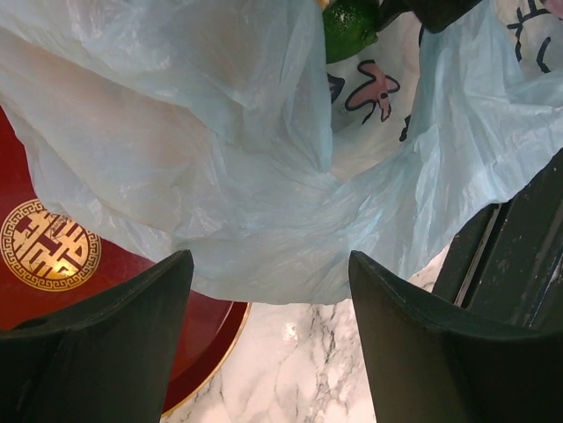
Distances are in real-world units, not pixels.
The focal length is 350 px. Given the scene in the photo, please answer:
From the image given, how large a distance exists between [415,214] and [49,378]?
0.452 ft

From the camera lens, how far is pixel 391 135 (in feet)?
0.869

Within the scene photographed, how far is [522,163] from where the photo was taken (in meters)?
0.143

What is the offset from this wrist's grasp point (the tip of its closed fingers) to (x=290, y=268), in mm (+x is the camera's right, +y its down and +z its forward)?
(10, 6, 11)

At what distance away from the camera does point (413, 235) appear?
15.1 centimetres

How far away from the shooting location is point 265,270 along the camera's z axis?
159mm

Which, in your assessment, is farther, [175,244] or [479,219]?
[479,219]

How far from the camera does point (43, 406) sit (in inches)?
2.46

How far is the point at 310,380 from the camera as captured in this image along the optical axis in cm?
29.6

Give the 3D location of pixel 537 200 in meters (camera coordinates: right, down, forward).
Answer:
(0.215, -0.013, 0.288)

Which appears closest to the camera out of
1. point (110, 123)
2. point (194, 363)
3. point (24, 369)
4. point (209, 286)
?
point (24, 369)

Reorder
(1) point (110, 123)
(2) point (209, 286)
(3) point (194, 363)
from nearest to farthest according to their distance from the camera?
1. (1) point (110, 123)
2. (2) point (209, 286)
3. (3) point (194, 363)

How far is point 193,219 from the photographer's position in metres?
0.146

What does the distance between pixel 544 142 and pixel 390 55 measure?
14.5 cm

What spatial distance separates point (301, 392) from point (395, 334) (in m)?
0.242

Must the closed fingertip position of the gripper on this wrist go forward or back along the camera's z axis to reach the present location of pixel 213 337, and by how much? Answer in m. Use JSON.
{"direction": "forward", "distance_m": 0.125}

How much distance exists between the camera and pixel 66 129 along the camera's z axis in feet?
0.449

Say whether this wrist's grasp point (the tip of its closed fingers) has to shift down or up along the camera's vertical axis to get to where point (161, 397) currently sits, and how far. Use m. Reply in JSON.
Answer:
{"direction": "down", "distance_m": 0.042}

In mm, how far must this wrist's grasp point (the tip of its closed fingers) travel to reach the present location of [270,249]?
8

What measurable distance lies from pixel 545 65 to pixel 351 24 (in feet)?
0.569

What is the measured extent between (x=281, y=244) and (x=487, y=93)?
0.368ft

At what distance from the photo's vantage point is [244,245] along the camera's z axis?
0.154 meters

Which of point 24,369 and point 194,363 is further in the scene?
point 194,363

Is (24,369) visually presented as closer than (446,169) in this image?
Yes

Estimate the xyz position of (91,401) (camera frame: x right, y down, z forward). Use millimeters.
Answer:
(-42, 40, 73)

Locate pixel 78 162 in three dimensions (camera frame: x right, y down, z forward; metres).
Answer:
(-0.084, -0.022, 0.140)

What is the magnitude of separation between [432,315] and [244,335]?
8.95 inches
